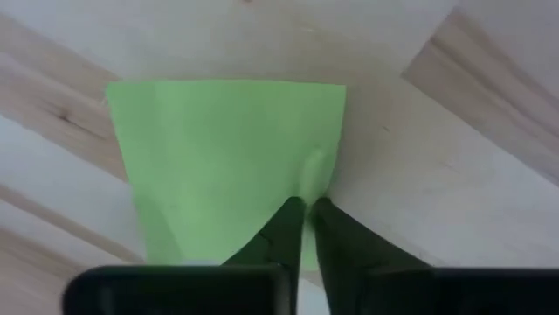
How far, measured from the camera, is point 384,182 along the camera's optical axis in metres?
0.091

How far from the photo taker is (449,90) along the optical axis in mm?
77

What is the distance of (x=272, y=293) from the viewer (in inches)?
1.41

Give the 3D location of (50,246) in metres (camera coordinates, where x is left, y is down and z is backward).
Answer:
(0.095, 0.036, -0.116)

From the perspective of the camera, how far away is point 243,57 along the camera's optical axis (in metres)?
0.078

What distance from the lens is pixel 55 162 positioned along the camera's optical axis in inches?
3.85

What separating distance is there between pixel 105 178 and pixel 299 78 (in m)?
0.076

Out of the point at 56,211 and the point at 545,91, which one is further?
the point at 56,211

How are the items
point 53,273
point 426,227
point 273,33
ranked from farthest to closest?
point 53,273 > point 426,227 > point 273,33

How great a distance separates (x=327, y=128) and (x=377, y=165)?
20 millimetres

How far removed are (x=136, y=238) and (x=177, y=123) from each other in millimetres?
53

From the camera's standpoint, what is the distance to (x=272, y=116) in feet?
0.286

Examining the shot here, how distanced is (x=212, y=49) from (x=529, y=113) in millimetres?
90

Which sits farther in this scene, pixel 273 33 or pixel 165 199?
pixel 165 199

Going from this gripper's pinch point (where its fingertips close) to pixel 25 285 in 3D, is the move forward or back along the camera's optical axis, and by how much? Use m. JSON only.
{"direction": "forward", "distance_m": 0.019}

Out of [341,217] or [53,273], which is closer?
[341,217]

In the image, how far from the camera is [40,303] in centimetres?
13.3

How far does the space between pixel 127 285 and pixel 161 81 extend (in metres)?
0.064

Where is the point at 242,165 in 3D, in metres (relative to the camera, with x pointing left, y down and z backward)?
(0.013, 0.002, -0.096)

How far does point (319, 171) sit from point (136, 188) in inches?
2.62

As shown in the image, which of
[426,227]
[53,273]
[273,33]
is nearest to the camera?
[273,33]

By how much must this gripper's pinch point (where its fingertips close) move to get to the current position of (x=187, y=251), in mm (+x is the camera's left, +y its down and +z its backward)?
(49, 20, -7)

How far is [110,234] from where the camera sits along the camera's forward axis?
0.110 metres

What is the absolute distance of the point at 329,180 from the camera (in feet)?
0.310

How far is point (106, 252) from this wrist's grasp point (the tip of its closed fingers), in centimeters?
8.4

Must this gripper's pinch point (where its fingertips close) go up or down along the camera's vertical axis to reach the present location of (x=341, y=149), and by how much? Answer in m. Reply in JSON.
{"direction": "up", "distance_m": 0.021}

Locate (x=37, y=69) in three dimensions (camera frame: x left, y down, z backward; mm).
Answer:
(73, -27, -84)
